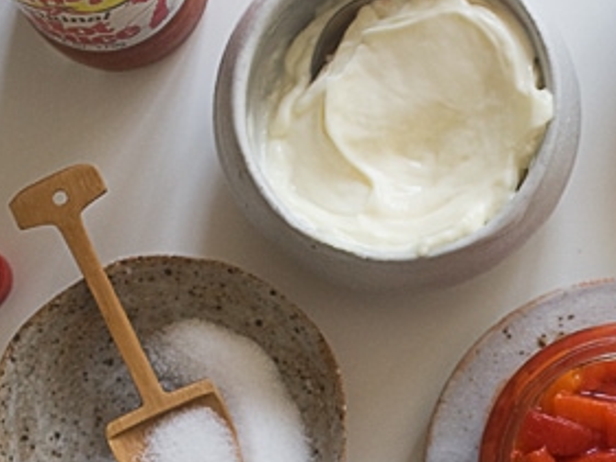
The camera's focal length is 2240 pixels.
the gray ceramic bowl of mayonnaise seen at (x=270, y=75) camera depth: 61.0 centimetres
